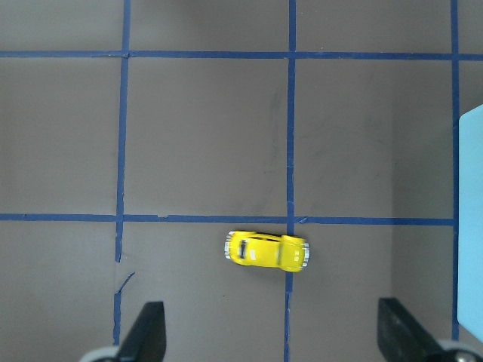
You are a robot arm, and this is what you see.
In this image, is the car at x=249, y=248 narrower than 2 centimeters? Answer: no
